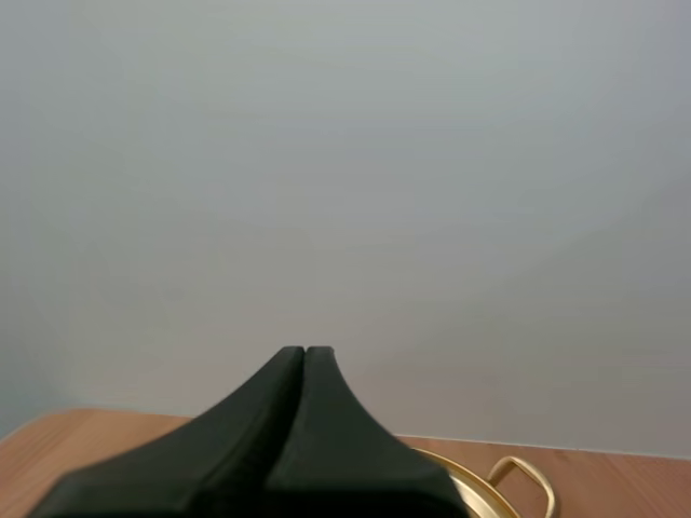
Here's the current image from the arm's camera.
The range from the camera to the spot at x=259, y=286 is four hundred nineteen millimetres.
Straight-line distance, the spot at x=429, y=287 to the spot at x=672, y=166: two hundred thirty-eight millimetres.
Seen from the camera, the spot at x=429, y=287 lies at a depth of four hundred eight millimetres.
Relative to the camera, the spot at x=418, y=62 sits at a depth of three hundred fifty-four millimetres.
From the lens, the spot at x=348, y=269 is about four hundred eight millimetres away.
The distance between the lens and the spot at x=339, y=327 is four hundred twenty-six millimetres.
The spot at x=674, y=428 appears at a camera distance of four hundred thirty-three millimetres.
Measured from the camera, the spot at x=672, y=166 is three hundred sixty-seven millimetres away.
